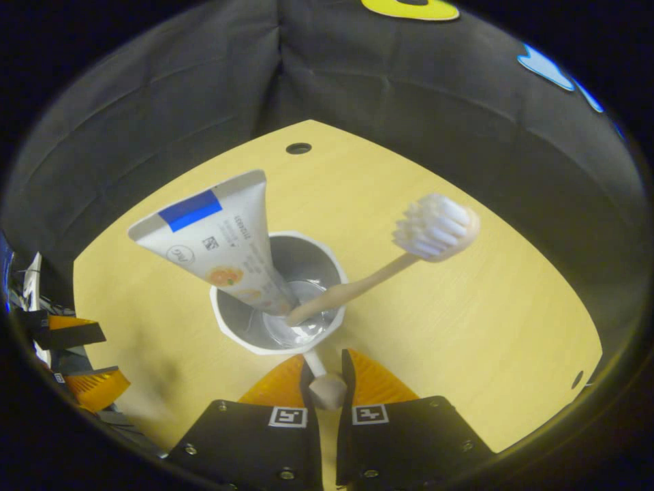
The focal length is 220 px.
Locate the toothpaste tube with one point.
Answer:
(216, 232)

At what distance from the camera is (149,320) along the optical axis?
0.209m

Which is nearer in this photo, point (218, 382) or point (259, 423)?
point (259, 423)

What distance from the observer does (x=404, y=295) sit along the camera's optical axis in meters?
0.231

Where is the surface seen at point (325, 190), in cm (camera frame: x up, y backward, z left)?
(9.6, -33.5, 0.2)

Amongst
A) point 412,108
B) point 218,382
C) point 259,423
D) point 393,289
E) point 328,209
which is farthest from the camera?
point 412,108

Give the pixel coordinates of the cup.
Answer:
(276, 341)

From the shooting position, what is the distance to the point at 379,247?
271 millimetres

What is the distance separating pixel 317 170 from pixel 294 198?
0.088 m

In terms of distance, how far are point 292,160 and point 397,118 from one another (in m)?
0.331

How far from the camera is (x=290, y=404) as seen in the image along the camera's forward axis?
7.2 centimetres

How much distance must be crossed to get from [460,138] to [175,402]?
700 mm

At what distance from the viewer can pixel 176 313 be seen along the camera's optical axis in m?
0.216

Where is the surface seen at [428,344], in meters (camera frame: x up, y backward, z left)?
(-0.115, -0.199, -0.110)

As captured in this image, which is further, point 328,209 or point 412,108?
point 412,108

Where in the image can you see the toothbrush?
(433, 228)

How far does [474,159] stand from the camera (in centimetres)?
38.0

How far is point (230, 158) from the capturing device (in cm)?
38.2

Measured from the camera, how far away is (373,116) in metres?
0.532

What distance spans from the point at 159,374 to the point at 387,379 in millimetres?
260
